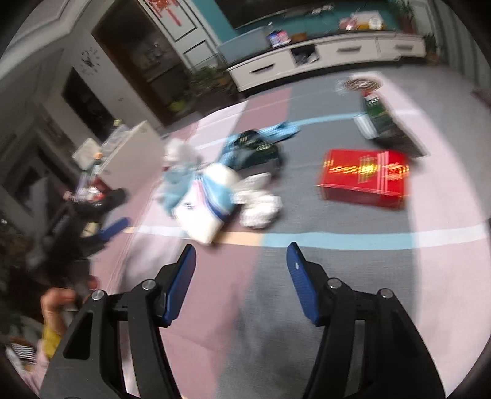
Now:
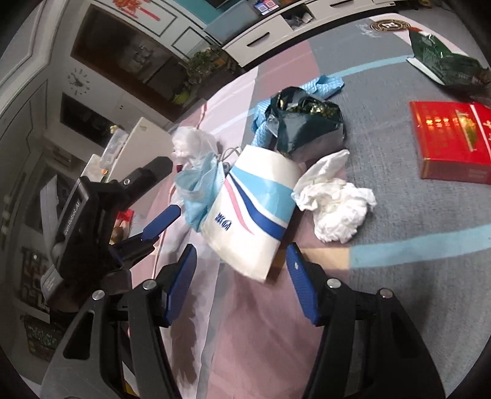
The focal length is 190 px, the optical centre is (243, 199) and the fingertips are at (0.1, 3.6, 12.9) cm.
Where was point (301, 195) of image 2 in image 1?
[236, 195]
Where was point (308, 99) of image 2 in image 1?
[261, 140]
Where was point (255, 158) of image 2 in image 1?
[217, 171]
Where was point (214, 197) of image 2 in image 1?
[186, 191]
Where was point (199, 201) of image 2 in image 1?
[176, 193]
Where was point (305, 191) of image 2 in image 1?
[239, 193]
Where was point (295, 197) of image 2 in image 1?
[233, 196]
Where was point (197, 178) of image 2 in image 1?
[178, 178]
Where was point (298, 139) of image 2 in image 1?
[245, 163]
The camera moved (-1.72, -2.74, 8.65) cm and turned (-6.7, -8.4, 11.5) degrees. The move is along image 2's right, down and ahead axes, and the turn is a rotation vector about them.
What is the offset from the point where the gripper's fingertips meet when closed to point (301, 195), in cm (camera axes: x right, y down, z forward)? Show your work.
In image 1: (236, 195)
Lens distortion: small
Corrected for the turn = (236, 195) rotated by (6.7, 8.4, -11.5) degrees = (261, 171)
Shift in x = 261 - 301 = -40 px
Pixels from centre = 261 - 243 = 18 px
Depth = (focal length × move right - pixels from centre × move ahead) / shift = (190 × (-1.72) - 18 × 8.65) / (-40) = (-326.8 - 155.7) / (-40) = -482.5 / (-40) = 12.1 cm
Right of the camera ≈ 3.9 cm
Down from the camera ≈ -0.3 cm
Offset = (right, down, depth) - fingertips = (3.9, -0.3, 12.1) - (0.1, 3.6, 12.9) = (3.8, -3.9, -0.8) cm
Between the fingers? no
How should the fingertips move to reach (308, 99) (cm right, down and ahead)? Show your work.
In image 1: (261, 140)
Lens distortion: too large to triangulate
Depth ≈ 13.8 cm
Right of the camera ≈ 5.5 cm
Down from the camera ≈ -8.5 cm
Offset = (right, down, depth) - fingertips = (5.5, -8.5, 13.8) - (0.1, 3.6, 12.9) = (5.4, -12.1, 0.9) cm
Between the fingers? no
